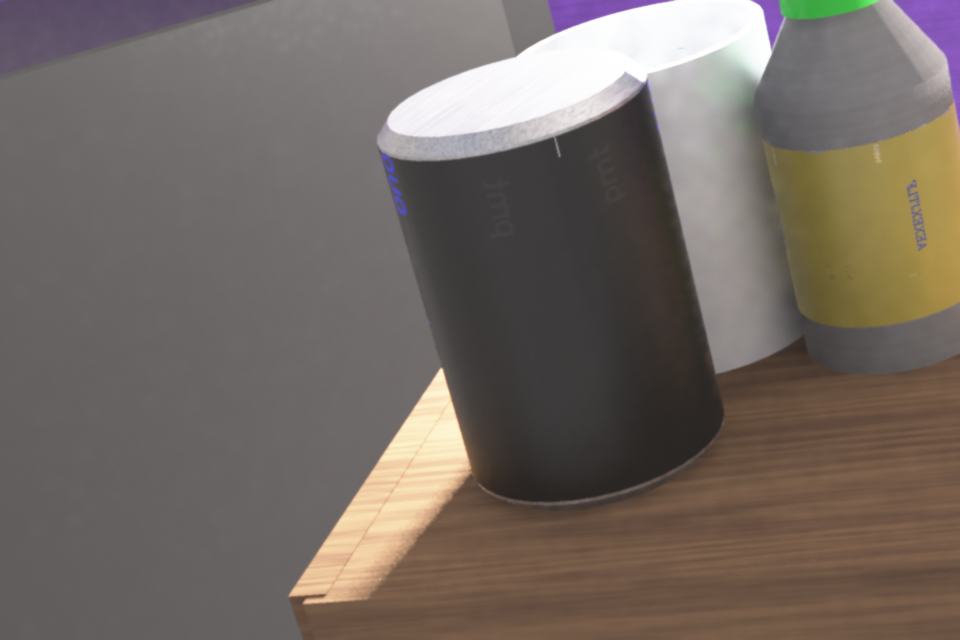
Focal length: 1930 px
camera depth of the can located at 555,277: 49 cm
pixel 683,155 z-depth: 56 cm
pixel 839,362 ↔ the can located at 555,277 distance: 11 cm
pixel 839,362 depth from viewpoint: 56 cm
